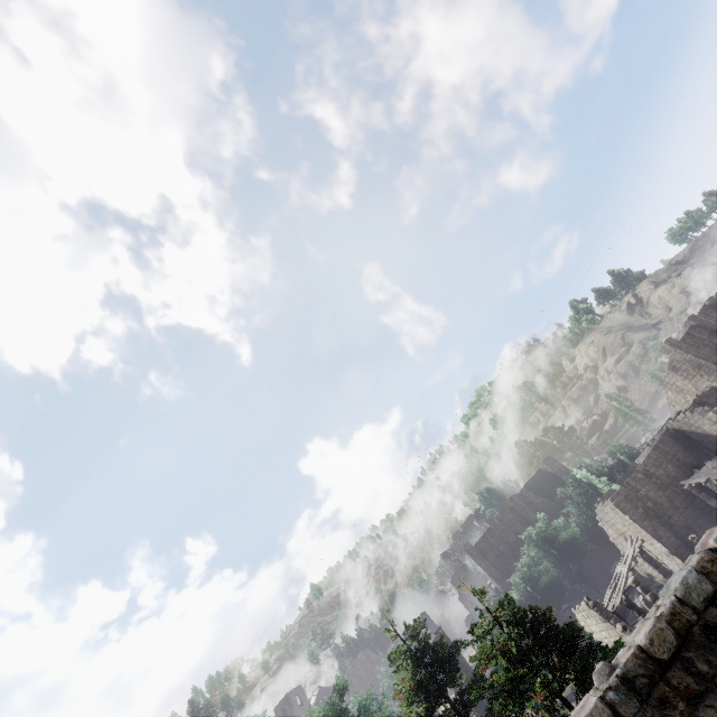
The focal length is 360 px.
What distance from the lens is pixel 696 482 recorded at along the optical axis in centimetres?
2680

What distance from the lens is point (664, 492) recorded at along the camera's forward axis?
30047 millimetres

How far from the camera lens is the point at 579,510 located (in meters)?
42.5

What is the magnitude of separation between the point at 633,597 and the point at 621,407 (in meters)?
58.4

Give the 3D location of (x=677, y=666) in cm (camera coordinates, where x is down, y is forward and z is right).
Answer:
(514, 599, 533)

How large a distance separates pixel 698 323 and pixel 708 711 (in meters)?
47.8

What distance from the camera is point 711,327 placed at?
39.1 meters

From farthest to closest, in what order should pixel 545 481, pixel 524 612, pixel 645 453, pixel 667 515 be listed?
pixel 545 481 → pixel 645 453 → pixel 667 515 → pixel 524 612

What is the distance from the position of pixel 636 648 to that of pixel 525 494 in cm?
5177

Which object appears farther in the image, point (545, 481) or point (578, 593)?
point (545, 481)

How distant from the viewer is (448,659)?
775 inches

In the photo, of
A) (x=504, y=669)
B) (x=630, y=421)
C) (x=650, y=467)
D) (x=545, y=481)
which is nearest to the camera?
(x=504, y=669)

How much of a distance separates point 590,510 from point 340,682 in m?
32.7

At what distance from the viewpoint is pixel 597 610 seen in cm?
2131

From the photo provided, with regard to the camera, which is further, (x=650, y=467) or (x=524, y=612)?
(x=650, y=467)

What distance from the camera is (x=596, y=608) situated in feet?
70.1

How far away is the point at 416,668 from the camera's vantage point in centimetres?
1894

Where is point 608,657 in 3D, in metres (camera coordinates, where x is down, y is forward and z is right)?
(10.36, 12.44, 8.69)

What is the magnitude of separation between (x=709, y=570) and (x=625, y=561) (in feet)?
86.5

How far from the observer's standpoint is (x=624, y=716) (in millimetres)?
5785

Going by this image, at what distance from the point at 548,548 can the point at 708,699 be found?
42.3 metres

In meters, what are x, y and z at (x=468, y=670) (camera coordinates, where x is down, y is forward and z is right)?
(30.35, 34.88, 10.73)

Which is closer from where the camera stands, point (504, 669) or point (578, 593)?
point (504, 669)
